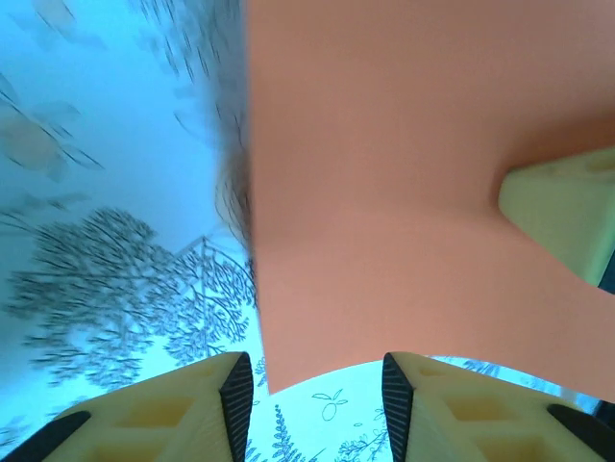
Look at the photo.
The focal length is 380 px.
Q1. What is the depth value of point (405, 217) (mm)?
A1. Approx. 152mm

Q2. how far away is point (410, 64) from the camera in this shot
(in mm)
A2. Approx. 127mm

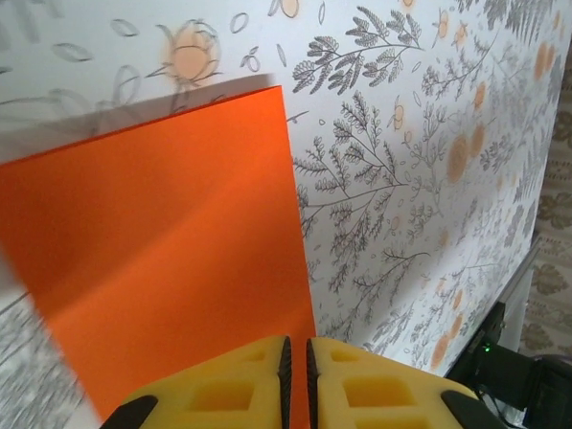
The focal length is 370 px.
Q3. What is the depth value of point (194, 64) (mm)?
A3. Approx. 118mm

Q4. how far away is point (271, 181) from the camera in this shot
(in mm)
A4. Approx. 150mm

